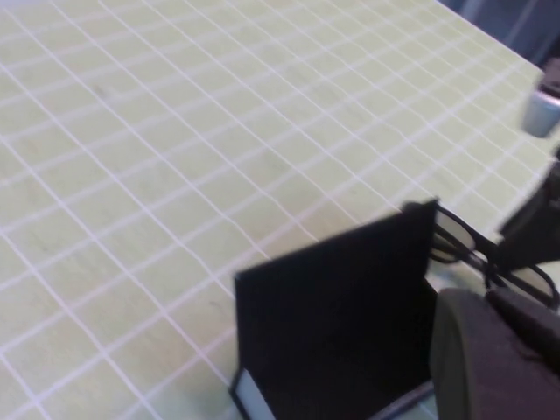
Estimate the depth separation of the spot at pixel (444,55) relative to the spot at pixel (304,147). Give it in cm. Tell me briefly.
Around 18.5 centimetres deeper.
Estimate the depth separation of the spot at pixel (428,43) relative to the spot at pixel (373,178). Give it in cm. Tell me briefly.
Around 20.5 centimetres deeper.
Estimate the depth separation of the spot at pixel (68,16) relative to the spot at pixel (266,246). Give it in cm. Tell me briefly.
Around 15.1 centimetres deeper.
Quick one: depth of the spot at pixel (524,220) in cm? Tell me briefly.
37.5 centimetres from the camera.
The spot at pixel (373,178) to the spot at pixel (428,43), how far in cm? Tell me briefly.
Estimated: 30.6 centimetres.
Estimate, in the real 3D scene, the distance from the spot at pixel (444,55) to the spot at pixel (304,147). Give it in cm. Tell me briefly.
Straight line: 30.5 centimetres.
